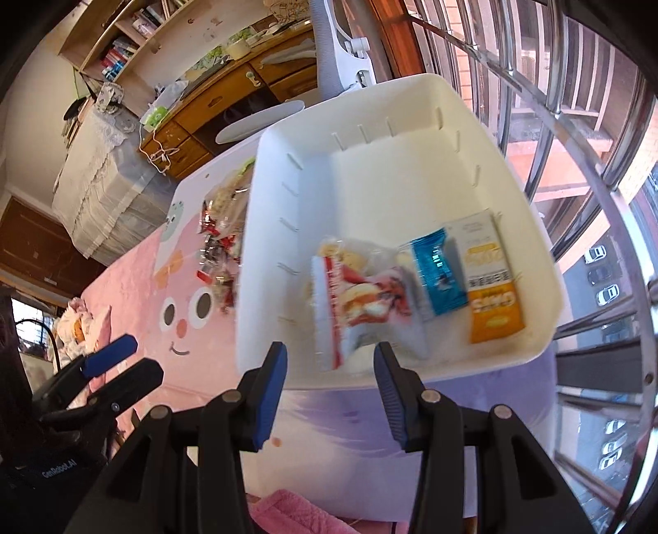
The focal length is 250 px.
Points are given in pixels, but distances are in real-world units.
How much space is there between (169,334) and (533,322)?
20.57 inches

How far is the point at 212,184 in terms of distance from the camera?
475 millimetres

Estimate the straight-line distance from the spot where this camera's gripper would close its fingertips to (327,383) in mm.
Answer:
46

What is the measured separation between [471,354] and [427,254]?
0.100 m

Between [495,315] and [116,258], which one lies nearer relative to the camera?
[495,315]

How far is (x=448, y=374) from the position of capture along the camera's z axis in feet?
0.423

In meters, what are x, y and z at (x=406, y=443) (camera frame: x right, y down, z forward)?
(0.024, 0.050, 0.064)

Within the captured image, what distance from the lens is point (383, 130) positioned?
297 millimetres

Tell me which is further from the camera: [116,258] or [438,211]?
[116,258]

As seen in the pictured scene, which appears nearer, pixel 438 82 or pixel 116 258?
pixel 438 82

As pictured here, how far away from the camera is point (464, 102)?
17.3 cm

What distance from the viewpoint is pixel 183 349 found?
14.17 inches

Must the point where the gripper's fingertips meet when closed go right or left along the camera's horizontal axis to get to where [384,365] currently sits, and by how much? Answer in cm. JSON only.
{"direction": "right", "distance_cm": 2.2}

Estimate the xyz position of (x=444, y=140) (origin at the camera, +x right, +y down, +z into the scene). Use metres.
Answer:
(0.152, -0.189, 0.269)

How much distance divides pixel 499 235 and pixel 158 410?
27.2 centimetres

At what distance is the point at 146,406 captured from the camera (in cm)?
37.7

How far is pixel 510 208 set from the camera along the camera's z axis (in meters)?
0.161

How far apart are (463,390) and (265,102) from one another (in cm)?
167.9

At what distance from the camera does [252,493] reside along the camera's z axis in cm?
23.8

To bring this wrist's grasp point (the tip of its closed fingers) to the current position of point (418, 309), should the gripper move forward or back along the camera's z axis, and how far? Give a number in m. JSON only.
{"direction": "forward", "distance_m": 0.089}

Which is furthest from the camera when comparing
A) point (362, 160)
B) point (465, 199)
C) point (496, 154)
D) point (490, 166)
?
point (362, 160)

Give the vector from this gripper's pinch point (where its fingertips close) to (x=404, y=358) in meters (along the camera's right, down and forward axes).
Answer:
(0.067, 0.033, 0.086)

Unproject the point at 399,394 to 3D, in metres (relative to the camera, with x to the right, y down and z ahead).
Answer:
(0.025, 0.039, 0.080)

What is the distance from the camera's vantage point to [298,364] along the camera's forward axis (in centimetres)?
26.3

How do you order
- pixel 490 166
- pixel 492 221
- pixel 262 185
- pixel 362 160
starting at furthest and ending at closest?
pixel 362 160, pixel 262 185, pixel 492 221, pixel 490 166

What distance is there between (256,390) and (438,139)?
0.345 meters

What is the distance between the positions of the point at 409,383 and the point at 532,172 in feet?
1.301
